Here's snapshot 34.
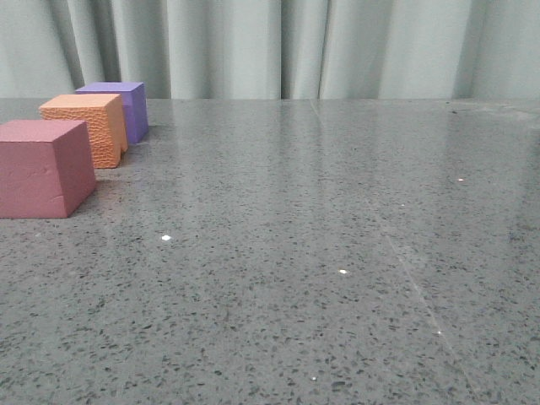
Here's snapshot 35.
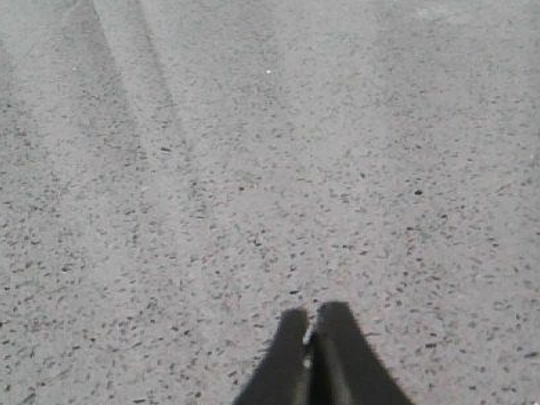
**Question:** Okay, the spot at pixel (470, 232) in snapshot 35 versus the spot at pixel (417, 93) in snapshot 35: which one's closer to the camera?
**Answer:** the spot at pixel (470, 232) in snapshot 35

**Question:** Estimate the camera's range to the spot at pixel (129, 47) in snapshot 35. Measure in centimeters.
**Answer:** 45.0 cm

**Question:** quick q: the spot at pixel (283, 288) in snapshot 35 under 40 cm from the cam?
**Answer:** yes

